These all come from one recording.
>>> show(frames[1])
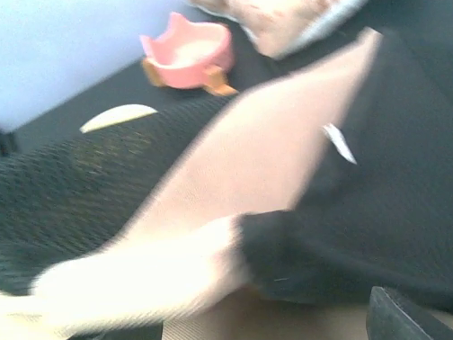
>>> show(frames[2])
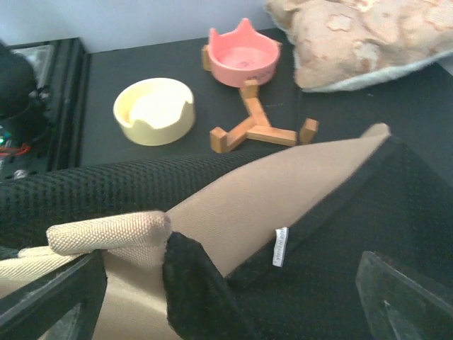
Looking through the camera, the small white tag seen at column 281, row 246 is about 20.2 centimetres away.
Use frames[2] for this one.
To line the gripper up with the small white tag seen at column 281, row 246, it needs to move 3.8 centimetres to the right.
